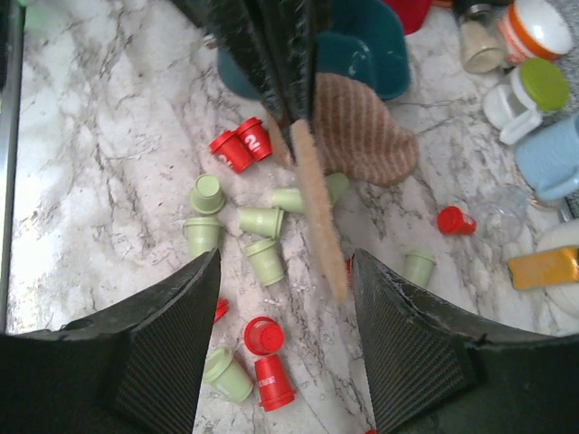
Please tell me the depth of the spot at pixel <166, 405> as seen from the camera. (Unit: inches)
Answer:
3.4 inches.
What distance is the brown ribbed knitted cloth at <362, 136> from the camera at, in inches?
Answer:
16.5 inches.
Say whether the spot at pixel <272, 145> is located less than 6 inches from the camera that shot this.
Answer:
No.
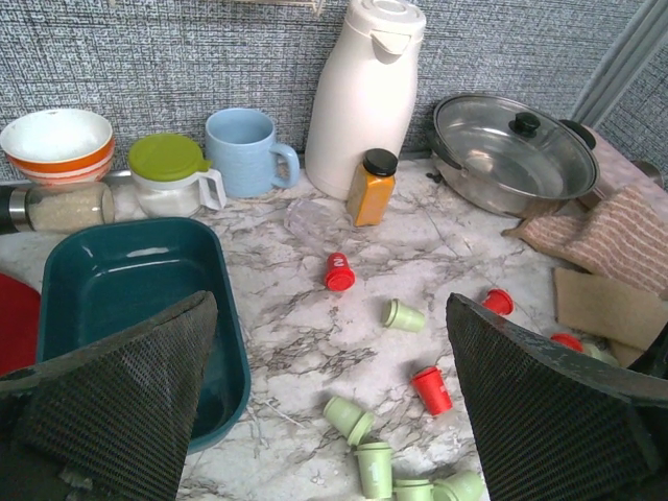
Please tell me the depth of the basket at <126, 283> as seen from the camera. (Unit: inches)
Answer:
17.8 inches.
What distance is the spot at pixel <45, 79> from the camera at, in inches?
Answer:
19.3 inches.
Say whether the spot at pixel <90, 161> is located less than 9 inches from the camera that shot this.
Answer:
No.
